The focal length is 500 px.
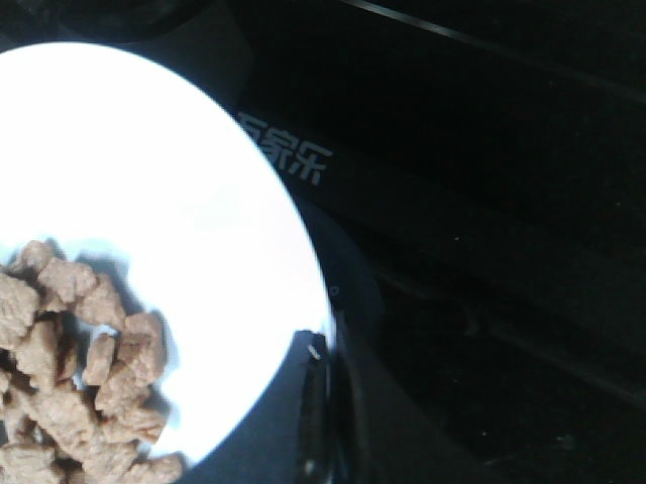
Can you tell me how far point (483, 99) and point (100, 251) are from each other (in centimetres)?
14.4

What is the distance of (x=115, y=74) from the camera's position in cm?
12.5

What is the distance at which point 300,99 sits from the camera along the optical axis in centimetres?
20.3

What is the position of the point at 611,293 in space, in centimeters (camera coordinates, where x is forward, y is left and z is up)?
(16.8, -9.7, -2.1)

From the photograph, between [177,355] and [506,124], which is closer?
[177,355]

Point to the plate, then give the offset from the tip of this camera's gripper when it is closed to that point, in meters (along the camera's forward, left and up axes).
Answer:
(151, 182), offset (0.022, 0.050, 0.045)

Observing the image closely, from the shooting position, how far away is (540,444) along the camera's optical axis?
16.4cm

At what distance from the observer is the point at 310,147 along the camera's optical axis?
199mm

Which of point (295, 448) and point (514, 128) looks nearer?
point (295, 448)

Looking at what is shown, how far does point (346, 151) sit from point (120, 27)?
0.123m

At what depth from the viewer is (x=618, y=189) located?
173mm

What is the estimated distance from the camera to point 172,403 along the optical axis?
147 mm

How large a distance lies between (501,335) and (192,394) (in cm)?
10.4

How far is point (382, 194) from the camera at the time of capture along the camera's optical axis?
190mm

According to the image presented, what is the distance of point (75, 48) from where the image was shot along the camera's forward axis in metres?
0.123

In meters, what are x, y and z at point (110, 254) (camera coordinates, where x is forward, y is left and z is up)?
(0.152, 0.064, -0.007)

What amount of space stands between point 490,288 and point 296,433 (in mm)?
121

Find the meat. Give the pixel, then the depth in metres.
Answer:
(71, 374), 0.150 metres
